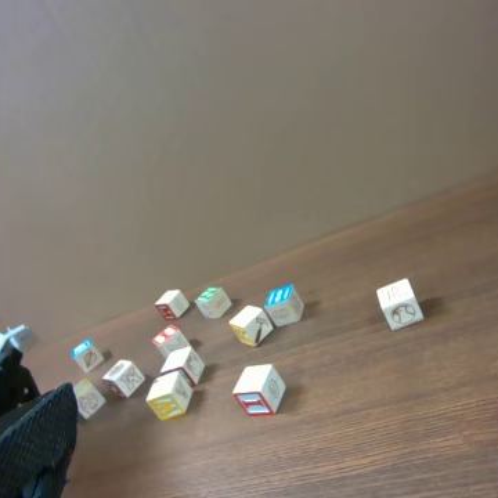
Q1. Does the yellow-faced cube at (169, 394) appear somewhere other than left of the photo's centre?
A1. no

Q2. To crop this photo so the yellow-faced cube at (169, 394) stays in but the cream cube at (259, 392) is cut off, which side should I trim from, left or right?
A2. right

